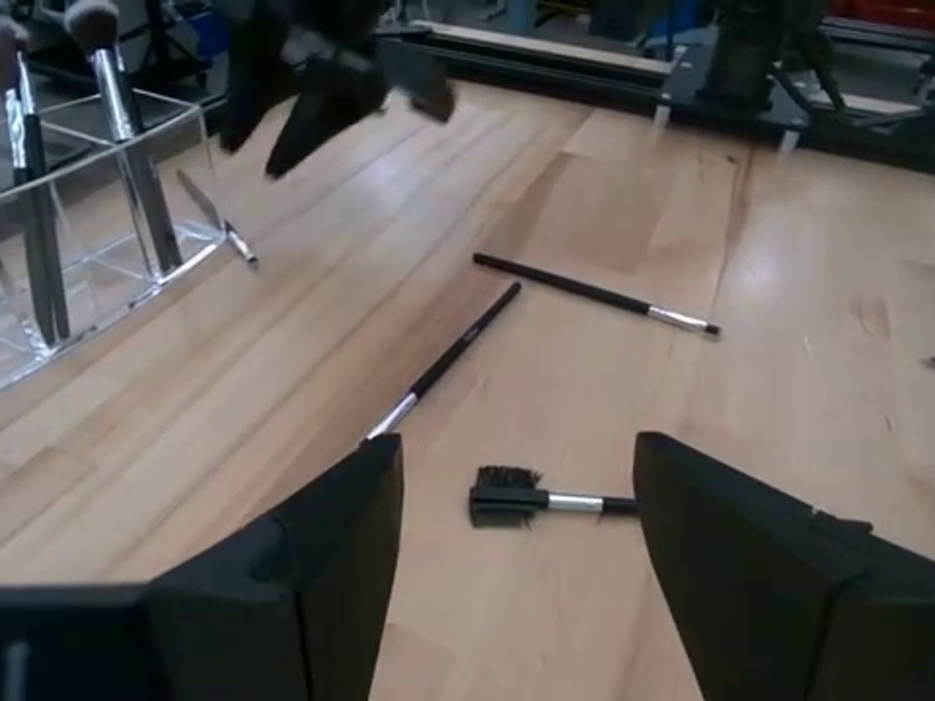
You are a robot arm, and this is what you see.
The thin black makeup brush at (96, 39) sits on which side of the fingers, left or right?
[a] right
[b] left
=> [b] left
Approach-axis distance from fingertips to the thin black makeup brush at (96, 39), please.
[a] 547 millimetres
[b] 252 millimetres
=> [b] 252 millimetres
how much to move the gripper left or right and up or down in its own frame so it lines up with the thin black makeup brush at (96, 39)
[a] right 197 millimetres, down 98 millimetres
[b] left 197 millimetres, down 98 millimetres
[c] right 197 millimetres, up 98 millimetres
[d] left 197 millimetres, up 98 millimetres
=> [d] left 197 millimetres, up 98 millimetres
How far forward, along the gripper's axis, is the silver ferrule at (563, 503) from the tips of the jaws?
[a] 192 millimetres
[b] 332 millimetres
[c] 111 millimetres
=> [c] 111 millimetres
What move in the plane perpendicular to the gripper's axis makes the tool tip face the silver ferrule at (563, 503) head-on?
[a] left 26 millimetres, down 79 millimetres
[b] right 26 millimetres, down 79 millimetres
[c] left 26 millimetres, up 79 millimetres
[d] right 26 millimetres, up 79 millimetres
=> [b] right 26 millimetres, down 79 millimetres
